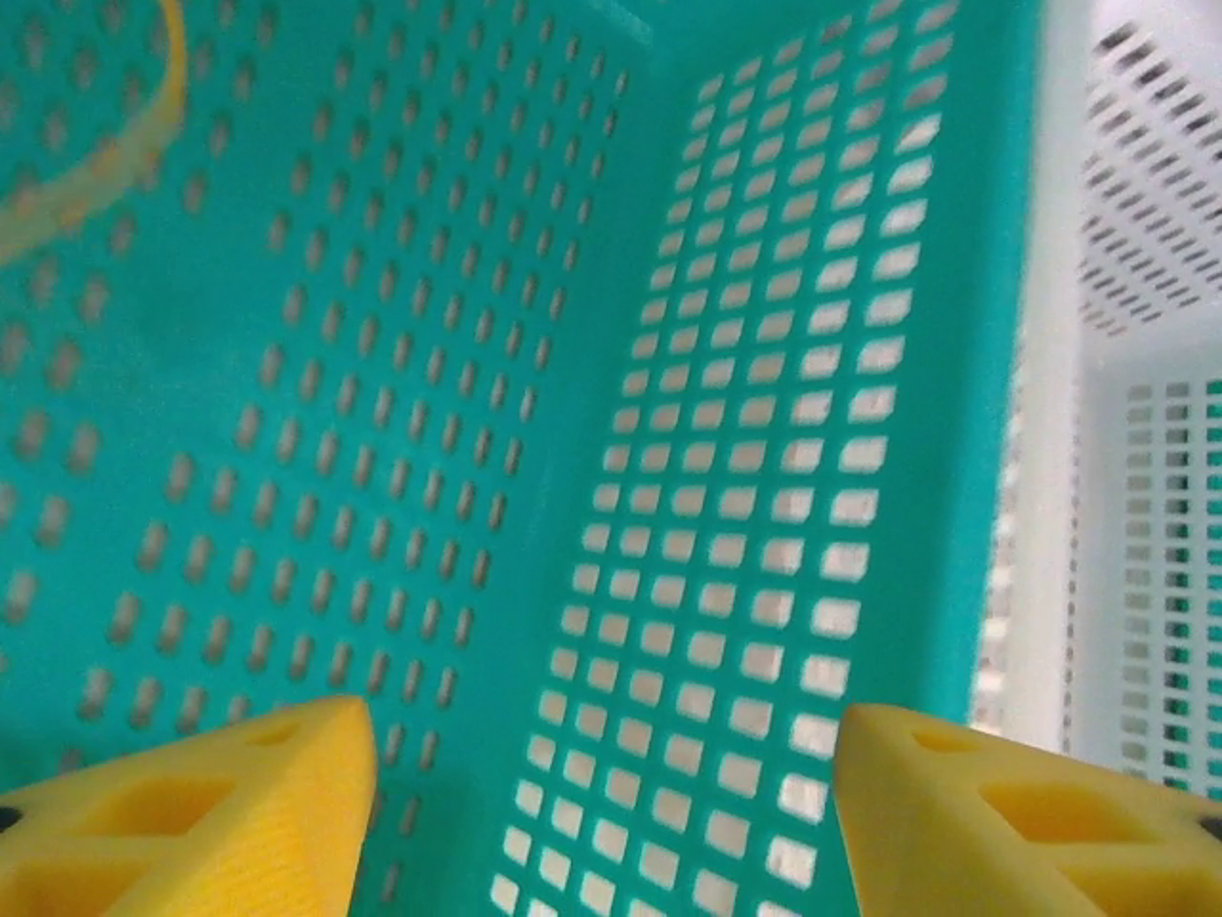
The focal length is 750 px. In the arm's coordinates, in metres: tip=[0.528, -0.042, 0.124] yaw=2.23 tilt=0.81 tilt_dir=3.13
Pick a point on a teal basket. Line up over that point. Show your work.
Teal basket: pixel (524, 381)
Spot straight below the gripper: (376, 662)
Gap right in the image ≈ 0.034 m
Gap up in the image ≈ 0.072 m
Image right, in the arm's axes = (cos(yaw), sin(yaw)) = (cos(2.23), sin(2.23)) = (-0.612, 0.790)
Image up, in the arm's axes = (-sin(yaw), cos(yaw)) = (-0.790, -0.612)
Move = gap right × image right + gap up × image up = 0.034 × (-0.612, 0.790) + 0.072 × (-0.790, -0.612) = (-0.078, -0.017) m
Goal = tip + move = (0.528, -0.042) + (-0.078, -0.017) = (0.450, -0.059) m
Distance to move = √((-0.078)² + (-0.017)²) = 0.080 m
Lined up to begin with (within 0.02 m)? 0.080 ≥ 0.02, so no
